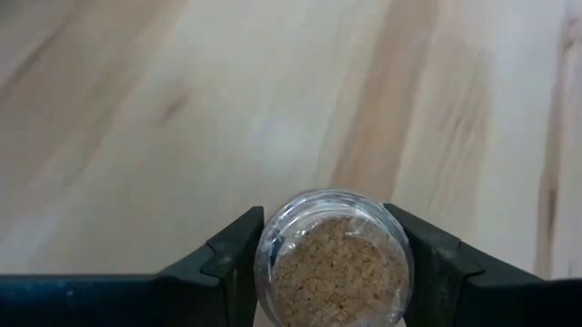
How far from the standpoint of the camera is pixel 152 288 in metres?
0.035

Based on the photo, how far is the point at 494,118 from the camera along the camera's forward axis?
16.4cm

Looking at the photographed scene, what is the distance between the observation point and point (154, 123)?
132mm

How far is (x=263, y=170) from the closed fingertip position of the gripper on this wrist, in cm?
3.8

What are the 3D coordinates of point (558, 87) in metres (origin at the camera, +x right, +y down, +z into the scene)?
(0.163, -0.048, 0.178)

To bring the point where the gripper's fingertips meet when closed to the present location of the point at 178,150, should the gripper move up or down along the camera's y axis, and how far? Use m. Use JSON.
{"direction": "up", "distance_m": 0.026}

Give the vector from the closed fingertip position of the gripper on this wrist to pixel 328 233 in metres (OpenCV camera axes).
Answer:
(-0.001, -0.002, -0.034)

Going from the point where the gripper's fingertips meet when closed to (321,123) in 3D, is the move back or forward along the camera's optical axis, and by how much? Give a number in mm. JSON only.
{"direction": "forward", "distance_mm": 36}

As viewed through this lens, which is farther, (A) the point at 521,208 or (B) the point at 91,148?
(A) the point at 521,208

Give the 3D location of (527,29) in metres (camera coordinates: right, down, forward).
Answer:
(0.151, -0.088, 0.187)

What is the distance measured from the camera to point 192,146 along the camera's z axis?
13.2cm

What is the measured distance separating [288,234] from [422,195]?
0.306 feet

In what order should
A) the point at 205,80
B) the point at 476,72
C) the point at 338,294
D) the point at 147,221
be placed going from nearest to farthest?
the point at 338,294, the point at 147,221, the point at 205,80, the point at 476,72

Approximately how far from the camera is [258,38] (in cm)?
15.2

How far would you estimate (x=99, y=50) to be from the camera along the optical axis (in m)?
0.136

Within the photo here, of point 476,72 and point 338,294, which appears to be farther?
point 476,72

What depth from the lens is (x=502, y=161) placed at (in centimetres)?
15.7

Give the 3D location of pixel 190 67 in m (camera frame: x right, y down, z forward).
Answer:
(-0.049, -0.048, 0.142)

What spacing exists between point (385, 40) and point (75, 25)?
157 mm

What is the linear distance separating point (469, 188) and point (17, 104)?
0.698ft

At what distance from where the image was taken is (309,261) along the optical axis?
0.246 feet

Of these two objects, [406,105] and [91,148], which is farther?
[406,105]

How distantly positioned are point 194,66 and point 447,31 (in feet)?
0.488

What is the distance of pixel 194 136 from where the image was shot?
0.133 m

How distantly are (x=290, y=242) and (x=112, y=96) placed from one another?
11.1 cm

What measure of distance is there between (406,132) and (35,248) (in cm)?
17.0

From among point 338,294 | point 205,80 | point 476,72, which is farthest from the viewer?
point 476,72
